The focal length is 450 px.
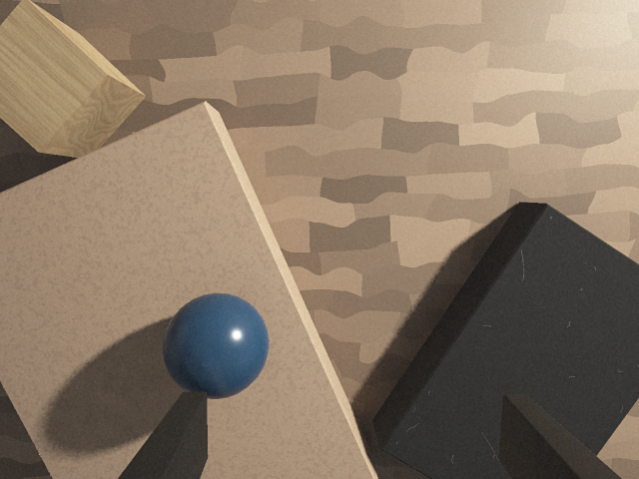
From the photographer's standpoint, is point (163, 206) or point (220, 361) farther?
point (163, 206)

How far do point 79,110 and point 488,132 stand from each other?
178 millimetres

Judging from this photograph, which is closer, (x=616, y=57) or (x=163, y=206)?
(x=163, y=206)

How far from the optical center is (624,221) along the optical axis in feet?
0.726

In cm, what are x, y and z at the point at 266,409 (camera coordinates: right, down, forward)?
(-2.3, 7.5, 19.9)

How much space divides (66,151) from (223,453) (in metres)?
0.147

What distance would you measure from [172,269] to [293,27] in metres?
0.123

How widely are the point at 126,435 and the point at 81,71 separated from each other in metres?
0.153

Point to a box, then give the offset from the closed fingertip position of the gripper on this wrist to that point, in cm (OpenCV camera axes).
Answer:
[119, 296], offset (-9.3, -1.6, 9.6)

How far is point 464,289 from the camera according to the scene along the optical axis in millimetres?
218

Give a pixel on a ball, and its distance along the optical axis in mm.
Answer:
(216, 345), 156 mm

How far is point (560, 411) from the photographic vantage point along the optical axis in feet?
0.665

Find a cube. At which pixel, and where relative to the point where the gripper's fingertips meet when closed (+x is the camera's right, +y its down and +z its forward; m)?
[59, 85], offset (-0.106, -0.098, 0.075)

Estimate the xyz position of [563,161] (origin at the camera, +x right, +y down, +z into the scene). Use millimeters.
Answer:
(117, -38, 218)

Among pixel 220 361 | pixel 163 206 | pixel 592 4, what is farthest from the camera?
pixel 592 4

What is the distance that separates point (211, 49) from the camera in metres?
0.210

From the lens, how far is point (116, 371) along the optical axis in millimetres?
196

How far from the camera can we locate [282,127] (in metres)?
0.214

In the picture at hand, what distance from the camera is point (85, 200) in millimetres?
188

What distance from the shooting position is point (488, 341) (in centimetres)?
19.9
